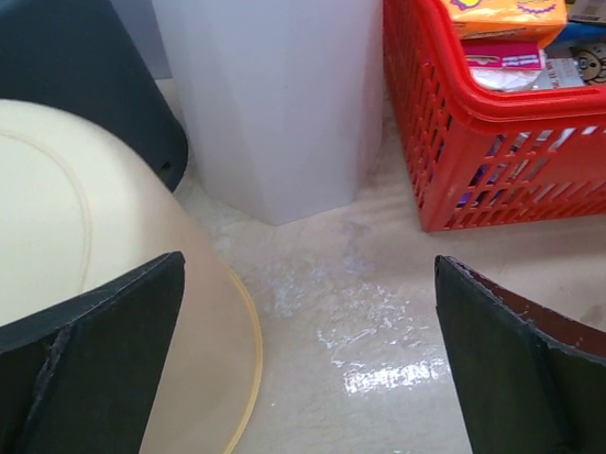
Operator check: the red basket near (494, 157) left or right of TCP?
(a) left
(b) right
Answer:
b
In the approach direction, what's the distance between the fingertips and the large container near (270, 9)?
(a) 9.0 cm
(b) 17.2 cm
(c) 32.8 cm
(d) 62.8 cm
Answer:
b
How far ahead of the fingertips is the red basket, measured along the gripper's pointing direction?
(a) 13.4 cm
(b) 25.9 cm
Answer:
a
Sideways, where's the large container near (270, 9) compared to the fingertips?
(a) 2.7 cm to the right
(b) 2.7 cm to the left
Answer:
b
